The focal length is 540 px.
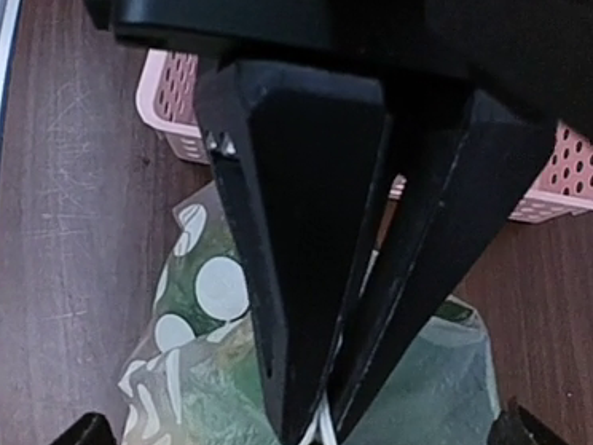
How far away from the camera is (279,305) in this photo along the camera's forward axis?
0.278 ft

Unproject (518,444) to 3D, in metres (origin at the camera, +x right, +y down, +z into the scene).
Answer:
(0.037, 0.038, 0.081)

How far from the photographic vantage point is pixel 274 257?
0.078m

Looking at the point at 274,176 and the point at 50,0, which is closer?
the point at 274,176

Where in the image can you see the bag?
[200,287]

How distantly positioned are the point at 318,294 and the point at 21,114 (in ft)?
1.152

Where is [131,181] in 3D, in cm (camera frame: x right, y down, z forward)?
(-11.2, -2.7, 35.6)

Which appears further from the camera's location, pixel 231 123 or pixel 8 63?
pixel 8 63

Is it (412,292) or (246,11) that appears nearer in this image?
(246,11)

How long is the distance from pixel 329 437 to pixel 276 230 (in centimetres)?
5.0

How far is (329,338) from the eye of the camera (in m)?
0.090

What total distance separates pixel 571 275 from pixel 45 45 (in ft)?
1.438

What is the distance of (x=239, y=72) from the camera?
66 millimetres

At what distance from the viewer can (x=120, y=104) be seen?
36.6cm

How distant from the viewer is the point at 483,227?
8.5 cm

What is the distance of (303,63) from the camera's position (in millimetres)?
67

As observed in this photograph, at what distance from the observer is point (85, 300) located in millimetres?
337

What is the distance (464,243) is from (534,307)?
322mm
